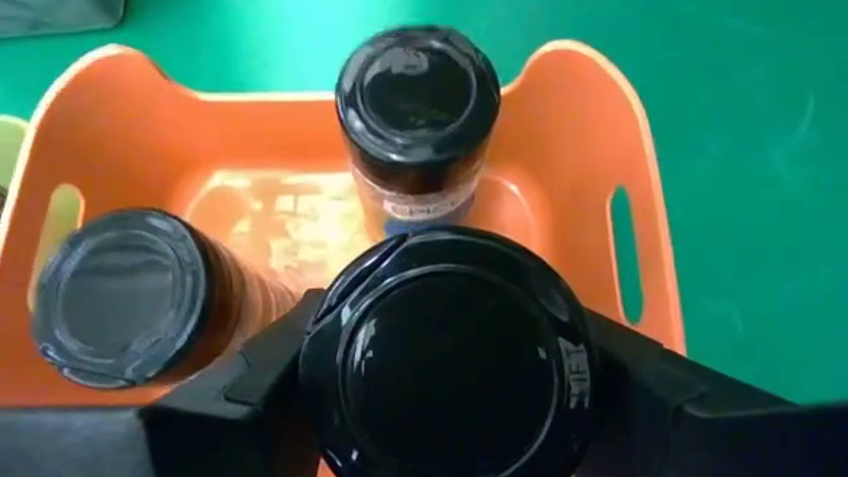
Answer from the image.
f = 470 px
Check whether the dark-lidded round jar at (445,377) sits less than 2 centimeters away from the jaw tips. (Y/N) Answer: N.
